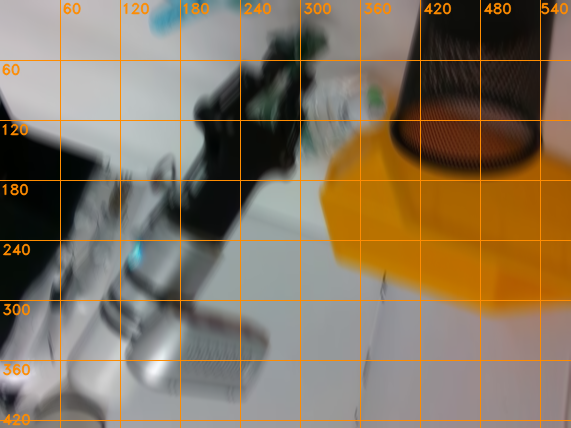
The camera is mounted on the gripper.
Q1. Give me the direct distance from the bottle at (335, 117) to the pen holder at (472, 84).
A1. About 17.6 cm.

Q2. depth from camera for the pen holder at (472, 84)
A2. About 27.9 cm.

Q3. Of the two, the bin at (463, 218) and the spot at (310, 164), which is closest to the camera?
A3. The bin at (463, 218).

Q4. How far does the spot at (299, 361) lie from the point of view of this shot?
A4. About 81.0 cm.

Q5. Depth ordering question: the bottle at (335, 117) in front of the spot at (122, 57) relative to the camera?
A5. Yep.

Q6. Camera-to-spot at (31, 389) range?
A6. About 202.9 cm.

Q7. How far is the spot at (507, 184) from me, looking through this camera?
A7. About 46.3 cm.

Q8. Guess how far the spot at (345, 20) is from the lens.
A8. About 39.5 cm.

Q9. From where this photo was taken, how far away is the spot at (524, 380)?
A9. About 50.1 cm.

